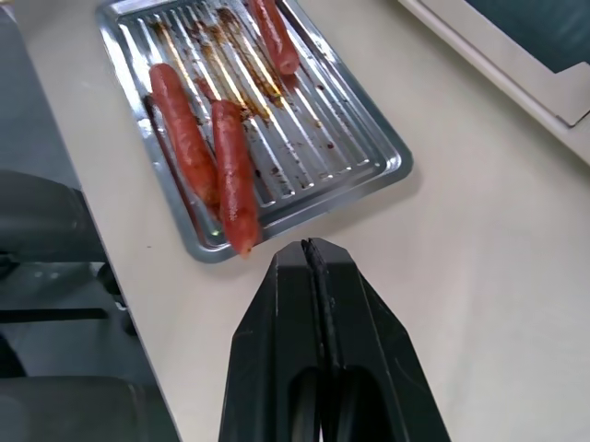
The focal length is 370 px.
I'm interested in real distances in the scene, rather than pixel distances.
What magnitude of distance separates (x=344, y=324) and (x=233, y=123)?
7.33 inches

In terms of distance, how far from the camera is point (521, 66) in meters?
0.206

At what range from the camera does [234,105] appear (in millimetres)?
239

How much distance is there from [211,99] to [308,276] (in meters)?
0.206

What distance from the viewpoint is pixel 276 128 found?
0.786 feet

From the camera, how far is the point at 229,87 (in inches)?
9.99

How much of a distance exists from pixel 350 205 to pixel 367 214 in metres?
0.011

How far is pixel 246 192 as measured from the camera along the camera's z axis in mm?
202

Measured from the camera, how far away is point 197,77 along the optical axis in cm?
25.8

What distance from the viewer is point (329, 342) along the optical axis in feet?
0.200

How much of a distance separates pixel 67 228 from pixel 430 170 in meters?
0.393

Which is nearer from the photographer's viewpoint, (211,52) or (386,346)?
(386,346)

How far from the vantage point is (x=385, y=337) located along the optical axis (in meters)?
0.063

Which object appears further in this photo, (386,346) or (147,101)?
(147,101)

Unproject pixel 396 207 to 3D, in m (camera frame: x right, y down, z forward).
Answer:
(0.065, -0.009, 0.220)

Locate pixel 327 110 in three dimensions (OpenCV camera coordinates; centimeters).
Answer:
(2.7, -7.5, 24.5)

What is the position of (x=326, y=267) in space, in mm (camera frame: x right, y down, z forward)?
(8, 9, 75)

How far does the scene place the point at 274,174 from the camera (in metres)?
0.224

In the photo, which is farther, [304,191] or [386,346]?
[304,191]

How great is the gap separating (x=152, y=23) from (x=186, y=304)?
22.5cm

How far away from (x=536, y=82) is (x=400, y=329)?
0.206m
